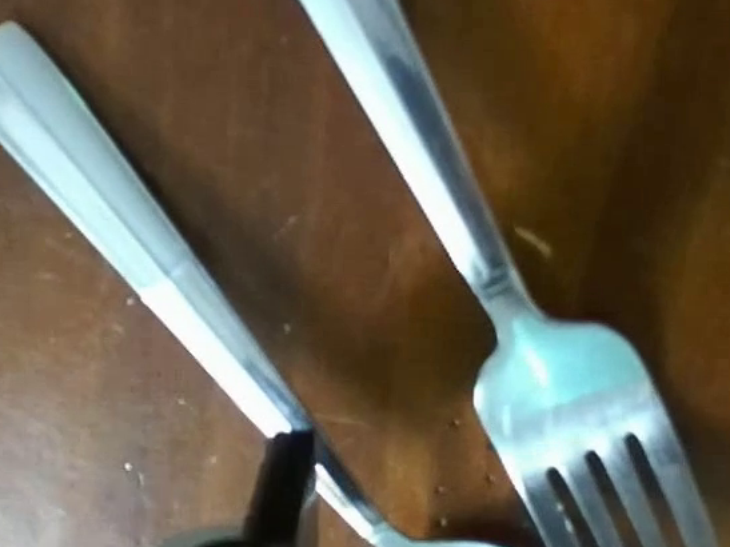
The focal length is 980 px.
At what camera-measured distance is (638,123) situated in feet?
0.483

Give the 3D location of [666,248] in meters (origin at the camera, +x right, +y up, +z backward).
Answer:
(0.047, 0.004, -0.151)

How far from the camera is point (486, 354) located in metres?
0.160

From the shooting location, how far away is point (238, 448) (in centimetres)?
17.1

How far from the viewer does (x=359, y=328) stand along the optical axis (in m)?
0.162

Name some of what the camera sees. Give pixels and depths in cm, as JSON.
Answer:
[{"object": "spoon", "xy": [255, 382], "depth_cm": 16.5}, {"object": "fork", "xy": [561, 368], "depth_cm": 15.5}]

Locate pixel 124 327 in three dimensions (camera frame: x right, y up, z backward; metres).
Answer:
(-0.041, -0.009, -0.169)

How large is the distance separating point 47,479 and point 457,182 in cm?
9.3

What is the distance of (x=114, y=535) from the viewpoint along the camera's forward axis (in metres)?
0.180

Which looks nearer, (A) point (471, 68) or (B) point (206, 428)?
(A) point (471, 68)

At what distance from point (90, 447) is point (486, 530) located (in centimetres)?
7.2

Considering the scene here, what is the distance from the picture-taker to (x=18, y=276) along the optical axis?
0.555 ft

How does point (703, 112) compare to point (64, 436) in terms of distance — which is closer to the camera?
point (703, 112)

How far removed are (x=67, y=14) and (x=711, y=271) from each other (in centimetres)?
10.7

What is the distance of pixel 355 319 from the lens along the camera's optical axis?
0.162 metres

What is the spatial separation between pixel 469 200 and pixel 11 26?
0.076 m

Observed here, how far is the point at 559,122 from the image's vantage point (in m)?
0.149
